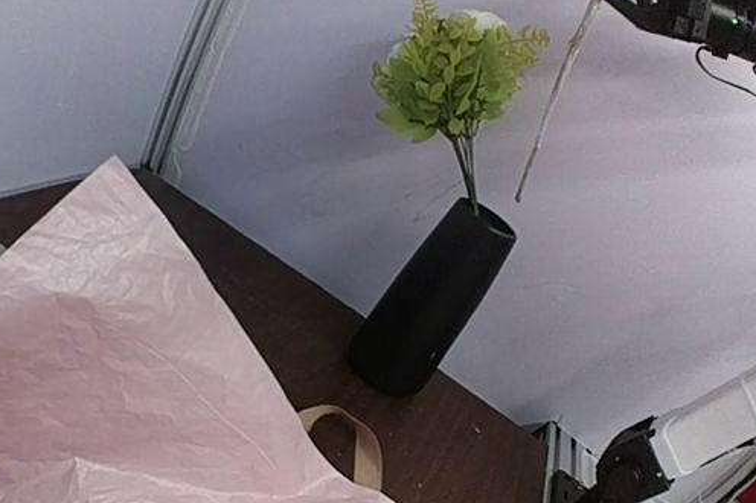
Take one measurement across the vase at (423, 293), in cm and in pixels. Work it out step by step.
Actual span: about 8.5 cm
Opposite edges: (397, 274), (466, 323)
Span in pixels = sqrt((466 - 397)^2 + (323 - 274)^2) = 85 px
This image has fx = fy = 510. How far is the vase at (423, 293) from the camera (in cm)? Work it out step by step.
Depth = focal length * actual span / span in pixels = 510 * 8.5 / 85 = 51.0 cm
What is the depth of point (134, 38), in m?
0.572
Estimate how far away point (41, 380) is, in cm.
23.7
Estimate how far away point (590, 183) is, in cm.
54.1
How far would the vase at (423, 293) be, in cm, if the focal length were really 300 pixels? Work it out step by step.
Depth = focal length * actual span / span in pixels = 300 * 8.5 / 85 = 30.0 cm
